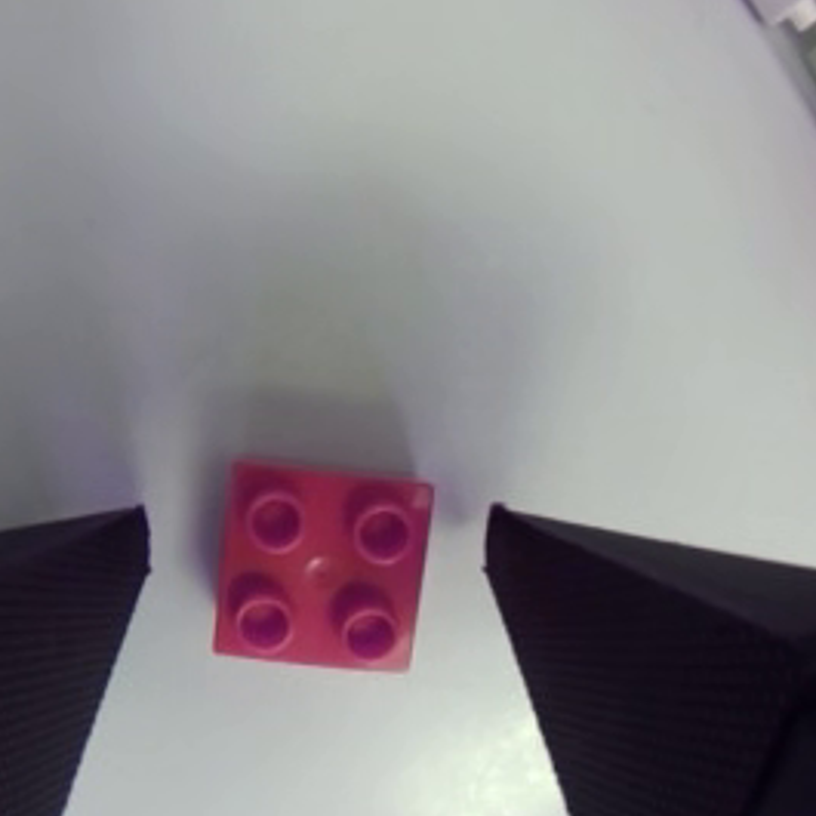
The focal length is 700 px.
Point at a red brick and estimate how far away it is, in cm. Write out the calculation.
Location: (327, 565)
Edges: (219, 554), (424, 580)
Span in pixels = sqrt((424 - 219)^2 + (580 - 554)^2) = 207 px
Actual span ≈ 3.2 cm
Distance from the camera = focal length * actual span / span in pixels = 700 * 3.2 / 207 = 10.8 cm
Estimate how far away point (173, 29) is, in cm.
13.2
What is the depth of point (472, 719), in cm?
12.0
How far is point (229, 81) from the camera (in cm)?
13.1
